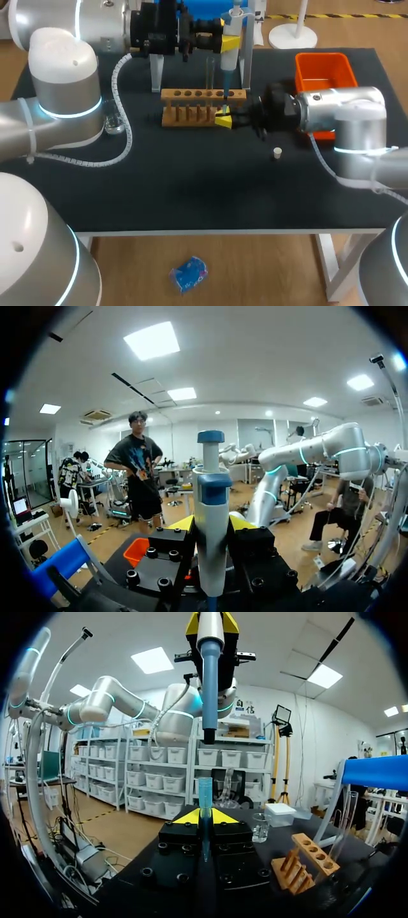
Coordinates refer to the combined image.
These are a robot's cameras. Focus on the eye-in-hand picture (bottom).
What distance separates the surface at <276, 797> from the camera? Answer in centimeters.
213.5 cm
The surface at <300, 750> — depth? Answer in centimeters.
214.9 cm
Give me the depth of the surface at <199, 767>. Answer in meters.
1.852 m
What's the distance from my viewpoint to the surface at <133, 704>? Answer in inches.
19.6 in
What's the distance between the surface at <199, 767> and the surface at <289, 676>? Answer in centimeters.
228.2 cm
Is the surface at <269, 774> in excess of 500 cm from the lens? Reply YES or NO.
NO
